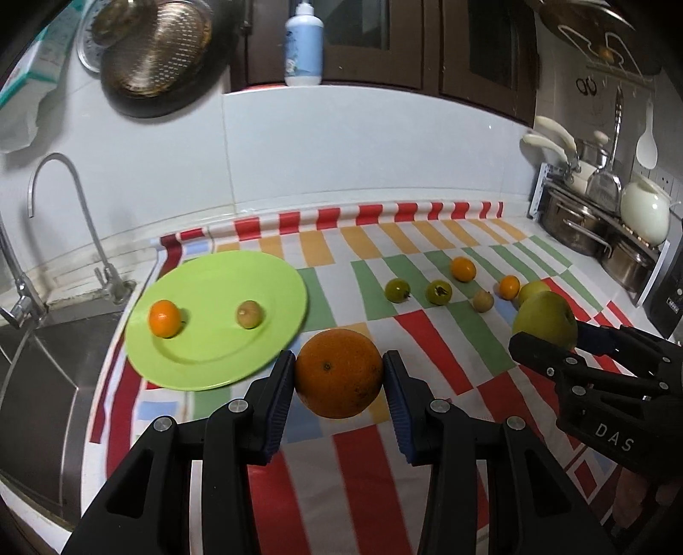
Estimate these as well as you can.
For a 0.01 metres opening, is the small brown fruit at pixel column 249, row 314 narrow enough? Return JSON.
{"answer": false}
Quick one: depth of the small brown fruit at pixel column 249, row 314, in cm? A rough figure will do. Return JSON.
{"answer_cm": 25}
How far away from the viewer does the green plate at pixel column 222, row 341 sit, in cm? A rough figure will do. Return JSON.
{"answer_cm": 24}
